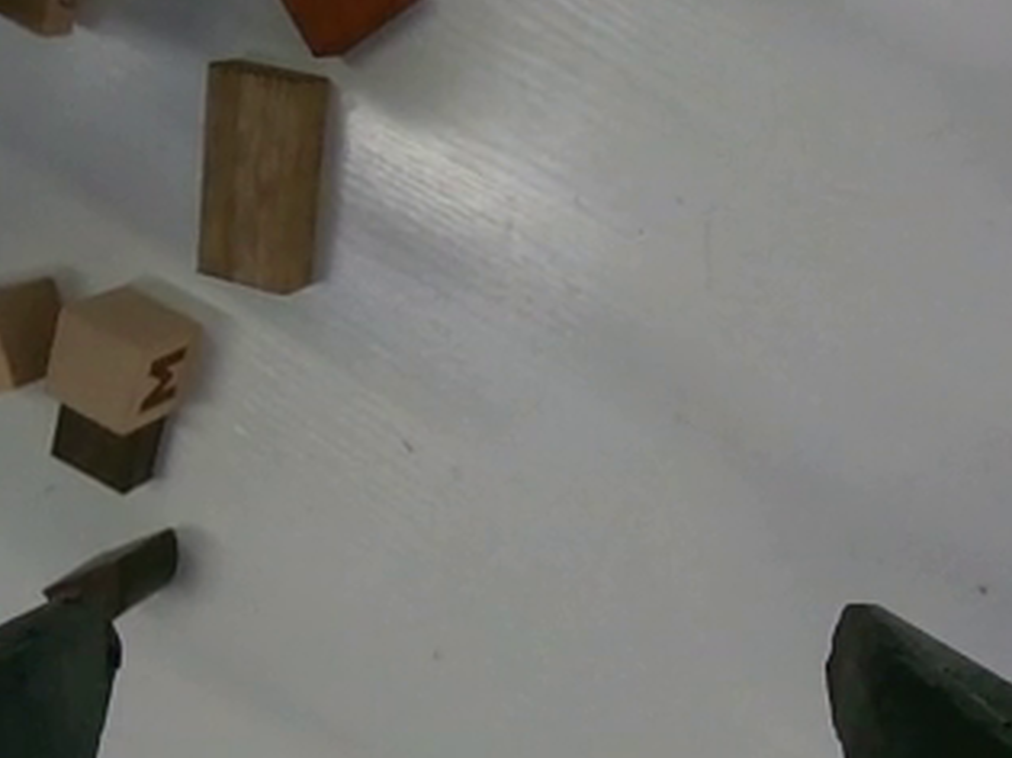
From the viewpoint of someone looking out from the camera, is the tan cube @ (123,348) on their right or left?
Left
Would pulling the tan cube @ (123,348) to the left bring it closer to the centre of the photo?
No
